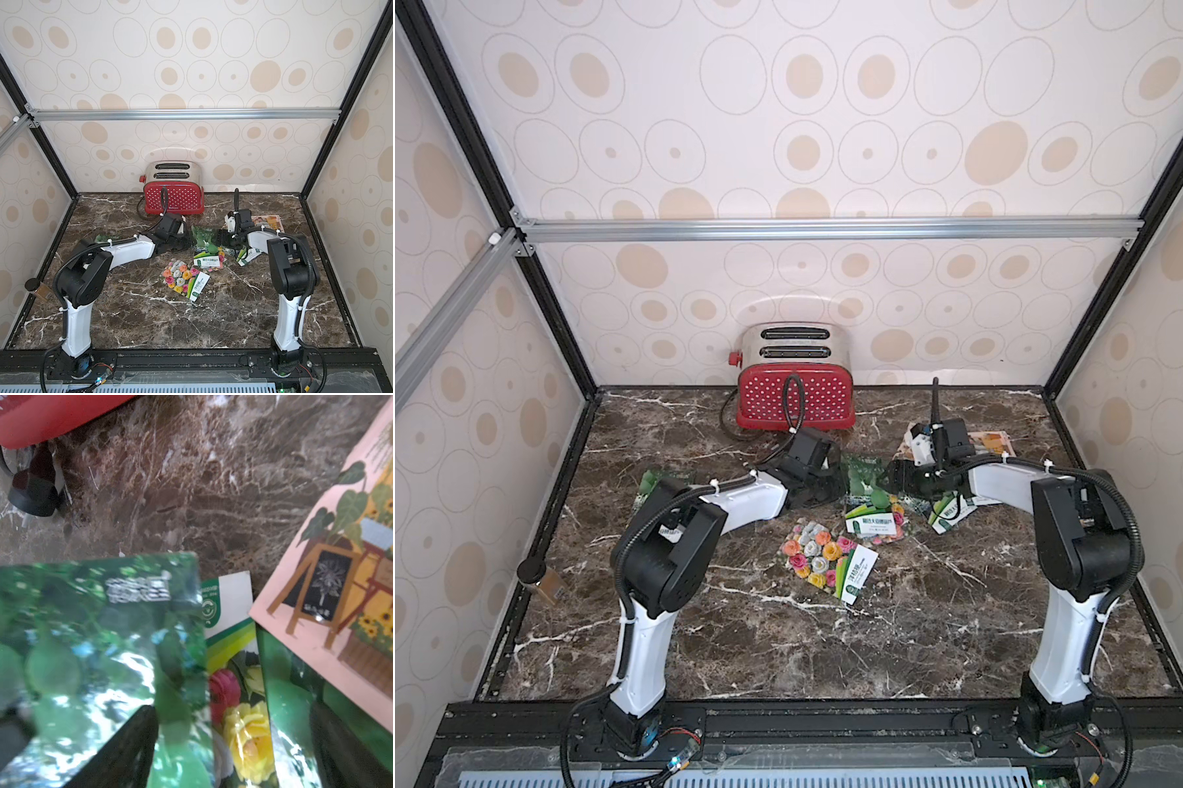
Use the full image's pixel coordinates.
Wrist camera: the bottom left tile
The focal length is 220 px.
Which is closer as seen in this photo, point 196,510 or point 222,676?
point 222,676

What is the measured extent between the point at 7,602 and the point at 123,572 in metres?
0.059

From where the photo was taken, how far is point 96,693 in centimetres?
11.2

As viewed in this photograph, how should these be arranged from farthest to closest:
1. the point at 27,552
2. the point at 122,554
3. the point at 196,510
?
the point at 27,552, the point at 122,554, the point at 196,510

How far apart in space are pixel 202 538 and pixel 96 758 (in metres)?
0.103

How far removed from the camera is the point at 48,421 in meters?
0.203

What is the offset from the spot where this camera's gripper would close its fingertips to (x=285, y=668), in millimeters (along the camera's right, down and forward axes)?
(26, -16, 5)

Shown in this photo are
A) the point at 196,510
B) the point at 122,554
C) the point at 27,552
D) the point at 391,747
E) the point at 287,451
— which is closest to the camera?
the point at 391,747

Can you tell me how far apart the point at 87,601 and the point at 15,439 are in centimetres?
24.4

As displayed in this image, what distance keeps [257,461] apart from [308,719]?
12.1 cm

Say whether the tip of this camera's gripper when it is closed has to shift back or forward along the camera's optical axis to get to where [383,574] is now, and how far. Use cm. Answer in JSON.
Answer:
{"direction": "back", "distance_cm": 2.4}

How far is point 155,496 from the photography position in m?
0.159

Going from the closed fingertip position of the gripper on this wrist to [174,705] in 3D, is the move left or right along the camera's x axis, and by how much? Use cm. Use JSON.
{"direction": "left", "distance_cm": 2.5}

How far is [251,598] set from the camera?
0.110 meters

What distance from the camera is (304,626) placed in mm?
87

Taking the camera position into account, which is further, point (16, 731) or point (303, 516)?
point (16, 731)

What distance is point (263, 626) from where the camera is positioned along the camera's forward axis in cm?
9.7

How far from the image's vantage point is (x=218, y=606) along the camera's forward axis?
12.0 cm

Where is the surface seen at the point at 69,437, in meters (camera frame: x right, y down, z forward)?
(-0.120, -0.139, 0.236)

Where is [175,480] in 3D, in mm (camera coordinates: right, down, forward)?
(-13, -68, 148)

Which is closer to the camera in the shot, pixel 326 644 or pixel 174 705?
pixel 326 644

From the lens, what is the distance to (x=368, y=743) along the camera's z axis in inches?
3.09

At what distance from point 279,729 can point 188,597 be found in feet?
0.236

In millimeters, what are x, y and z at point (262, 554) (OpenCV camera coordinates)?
(34, -18, 109)

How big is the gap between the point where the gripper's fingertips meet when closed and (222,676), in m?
0.022

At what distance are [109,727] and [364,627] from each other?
0.119 m

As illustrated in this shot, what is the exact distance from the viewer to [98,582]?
0.105 meters
